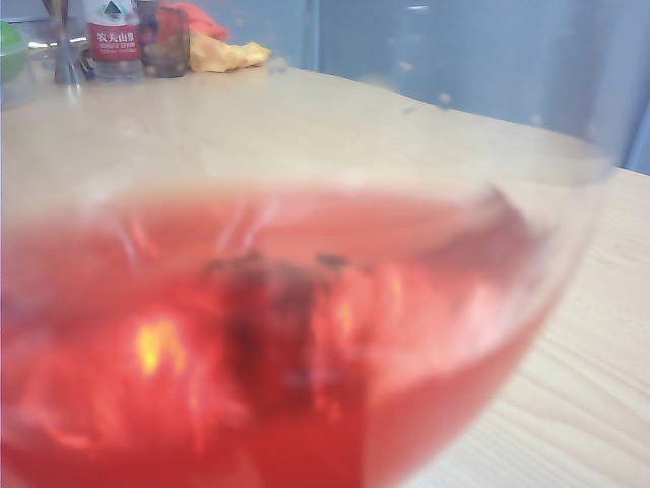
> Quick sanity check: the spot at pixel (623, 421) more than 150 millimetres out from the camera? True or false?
true
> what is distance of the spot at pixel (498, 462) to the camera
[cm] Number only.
19.8
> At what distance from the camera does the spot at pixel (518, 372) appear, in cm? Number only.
24.6
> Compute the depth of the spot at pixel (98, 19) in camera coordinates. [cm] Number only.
68.5
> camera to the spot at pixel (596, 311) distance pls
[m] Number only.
0.295
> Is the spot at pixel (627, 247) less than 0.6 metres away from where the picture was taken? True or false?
true
